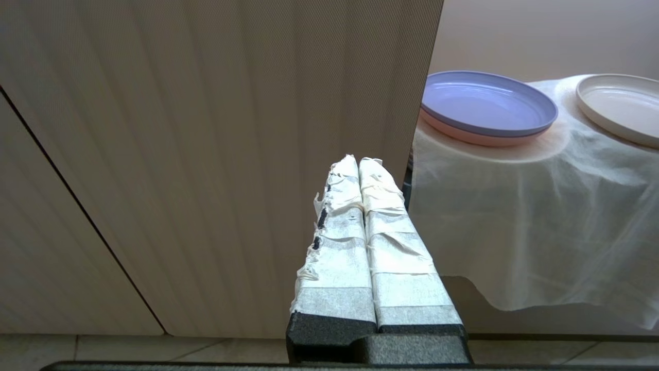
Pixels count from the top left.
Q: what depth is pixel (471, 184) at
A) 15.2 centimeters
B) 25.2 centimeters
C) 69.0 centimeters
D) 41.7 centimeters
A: D
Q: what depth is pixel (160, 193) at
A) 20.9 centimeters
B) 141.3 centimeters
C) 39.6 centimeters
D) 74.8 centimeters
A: C
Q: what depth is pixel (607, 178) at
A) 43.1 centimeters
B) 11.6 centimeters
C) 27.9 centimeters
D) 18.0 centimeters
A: A
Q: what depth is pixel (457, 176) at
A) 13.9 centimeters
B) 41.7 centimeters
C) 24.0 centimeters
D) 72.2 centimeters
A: B
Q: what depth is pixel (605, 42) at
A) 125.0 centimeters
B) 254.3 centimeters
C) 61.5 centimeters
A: C
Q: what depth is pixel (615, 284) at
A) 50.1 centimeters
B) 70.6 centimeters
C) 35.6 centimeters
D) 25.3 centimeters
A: A
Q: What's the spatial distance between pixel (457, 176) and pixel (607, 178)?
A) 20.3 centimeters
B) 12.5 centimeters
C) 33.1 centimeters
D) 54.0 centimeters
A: A
